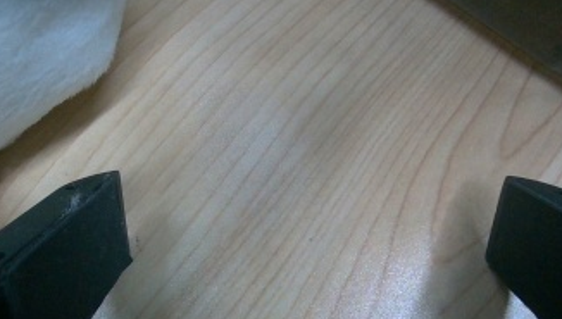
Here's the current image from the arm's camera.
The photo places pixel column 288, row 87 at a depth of 12 centimeters.
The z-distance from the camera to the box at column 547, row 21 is 12 centimeters.
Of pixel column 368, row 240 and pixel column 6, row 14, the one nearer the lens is pixel column 6, row 14.
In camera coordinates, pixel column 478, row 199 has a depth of 10 centimeters.
